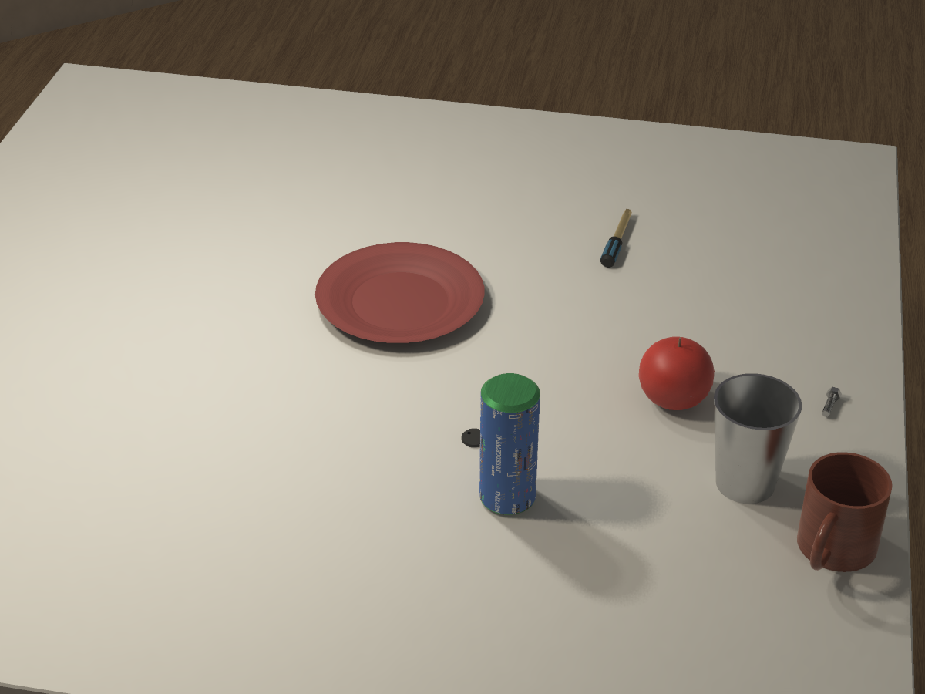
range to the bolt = 5ft
